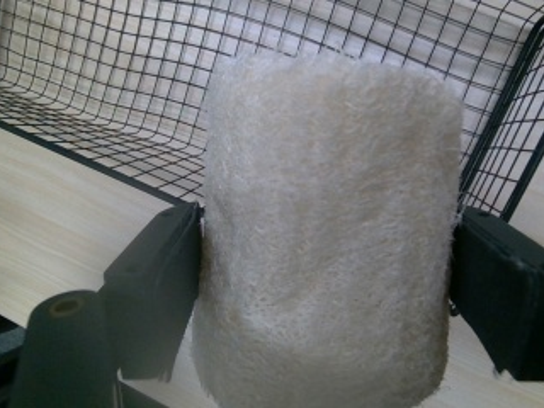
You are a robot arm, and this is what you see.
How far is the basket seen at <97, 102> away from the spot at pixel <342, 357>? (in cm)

27.6cm.

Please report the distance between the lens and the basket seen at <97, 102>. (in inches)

11.0in.

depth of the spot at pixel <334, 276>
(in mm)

67mm.

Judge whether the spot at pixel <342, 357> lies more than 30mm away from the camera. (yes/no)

Yes.

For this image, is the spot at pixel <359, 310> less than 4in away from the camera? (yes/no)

Yes.

